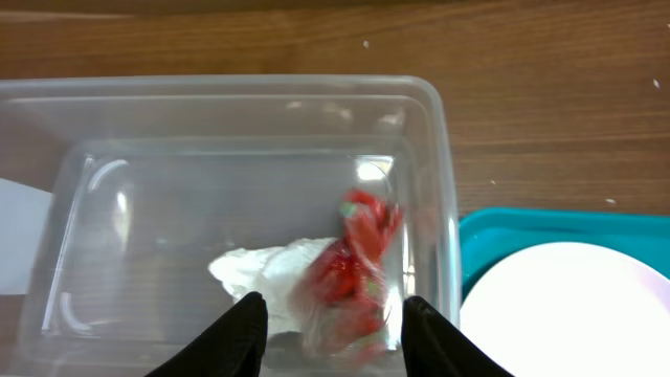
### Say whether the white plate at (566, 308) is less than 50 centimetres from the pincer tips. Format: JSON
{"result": true}

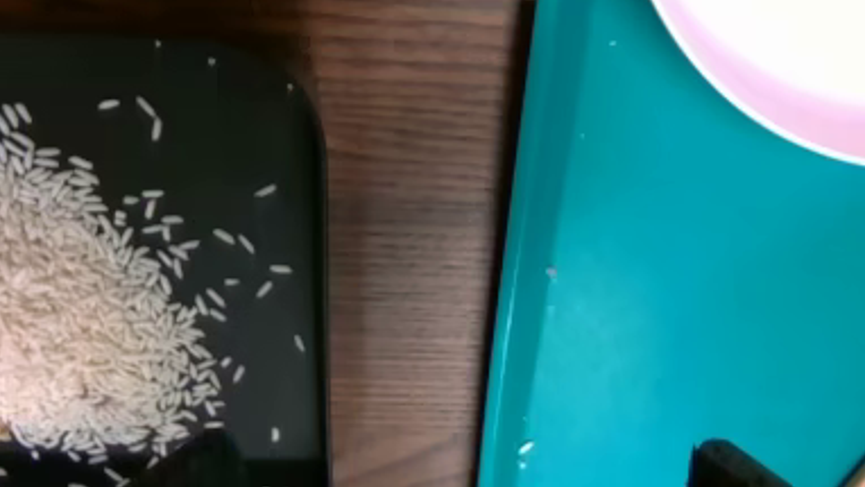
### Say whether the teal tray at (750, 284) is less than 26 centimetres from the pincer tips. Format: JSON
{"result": true}

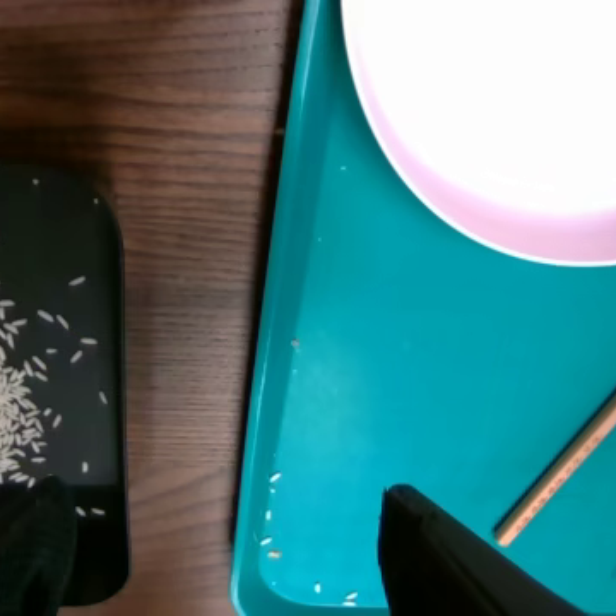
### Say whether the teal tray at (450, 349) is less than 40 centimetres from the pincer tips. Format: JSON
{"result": true}

